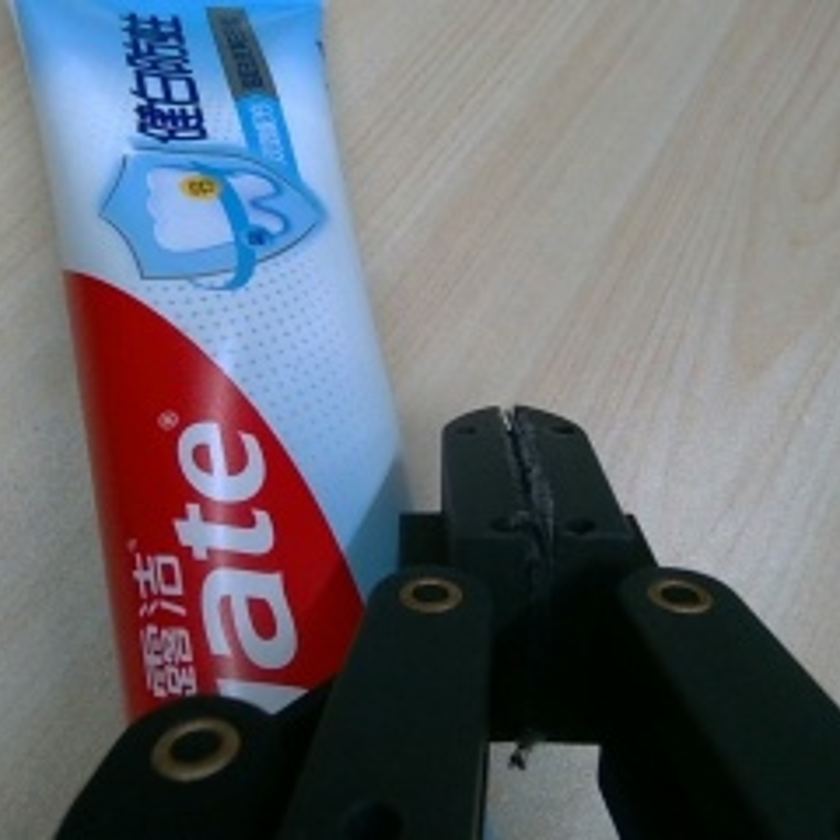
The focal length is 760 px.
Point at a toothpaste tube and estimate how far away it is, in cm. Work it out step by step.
Location: (243, 432)
Edges: (78, 366), (368, 317)
Size in pixels = √((368 − 78)² + (366 − 317)²) = 294 px
Physical size ≈ 4.0 cm
Distance = focal length × physical size ÷ size in pixels = 760 × 4.0 ÷ 294 = 10.3 cm
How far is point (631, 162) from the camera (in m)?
0.166
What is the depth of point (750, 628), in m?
0.066
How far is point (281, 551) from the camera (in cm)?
9.3
